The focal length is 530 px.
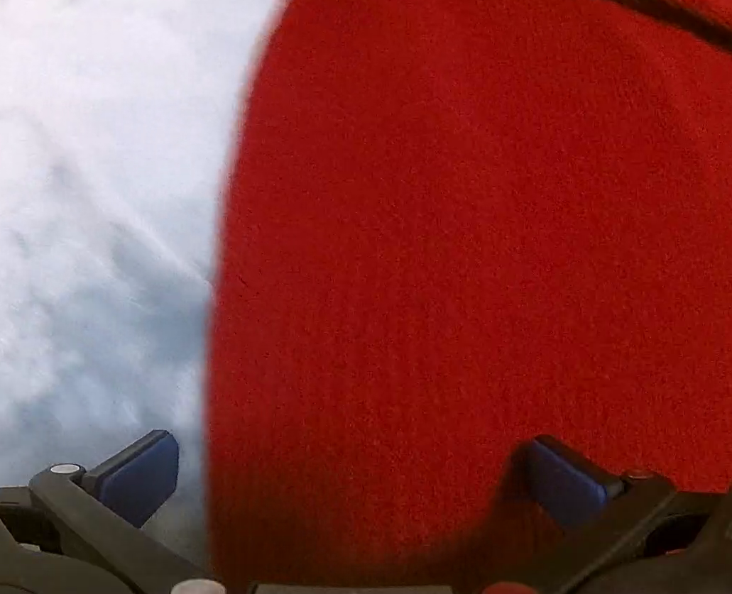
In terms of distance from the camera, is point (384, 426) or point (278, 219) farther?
point (278, 219)

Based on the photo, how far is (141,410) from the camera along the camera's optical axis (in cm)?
14.6

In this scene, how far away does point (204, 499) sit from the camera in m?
0.14

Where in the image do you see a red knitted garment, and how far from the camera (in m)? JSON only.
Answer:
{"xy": [550, 234], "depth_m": 0.189}

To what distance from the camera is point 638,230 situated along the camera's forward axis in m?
0.20

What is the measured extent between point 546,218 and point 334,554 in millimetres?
140

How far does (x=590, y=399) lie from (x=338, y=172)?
11.6 centimetres

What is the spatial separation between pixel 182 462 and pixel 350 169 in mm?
113

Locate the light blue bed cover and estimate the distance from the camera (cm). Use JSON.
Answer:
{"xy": [18, 177], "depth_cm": 17.3}

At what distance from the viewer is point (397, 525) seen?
0.13 m

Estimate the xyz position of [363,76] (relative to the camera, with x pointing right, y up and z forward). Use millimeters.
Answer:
(-1, 92, 206)

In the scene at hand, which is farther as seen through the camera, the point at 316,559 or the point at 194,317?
the point at 194,317

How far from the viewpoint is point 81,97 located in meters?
0.19

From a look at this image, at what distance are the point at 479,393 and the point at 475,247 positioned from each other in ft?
0.17

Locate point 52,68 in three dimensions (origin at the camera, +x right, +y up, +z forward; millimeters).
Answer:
(-145, 108, 199)

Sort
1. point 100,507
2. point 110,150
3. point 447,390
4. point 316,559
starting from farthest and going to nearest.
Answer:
point 110,150 > point 447,390 > point 316,559 > point 100,507

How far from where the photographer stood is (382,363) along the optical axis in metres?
0.15

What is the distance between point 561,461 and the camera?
0.12m

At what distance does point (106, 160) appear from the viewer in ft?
0.59
